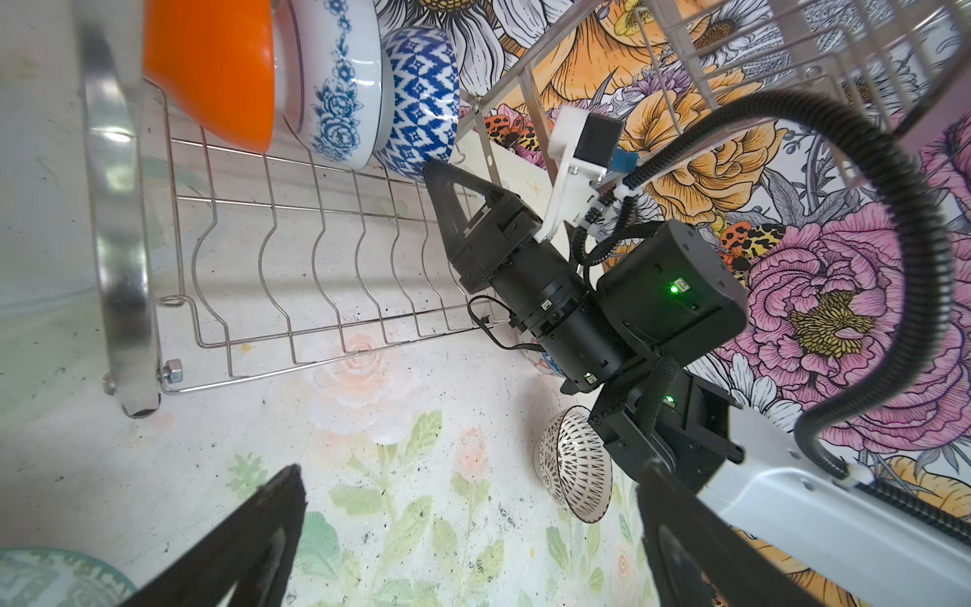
What distance is the orange bowl seen at (207,39) from the robot's fingertips? A rough figure will do. Reply in plain English.
0.22 m from the fingertips.
distance gripper fingertips→the blue diamond bowl seen at (420,51)? A rough figure will do. Reply in plain English.
0.27 m, roughly.
How far are you from the dish rack seen at (305,276)? Measure from the fingertips. A rough figure will do. Reply in plain English.
I'd put it at 0.25 m.
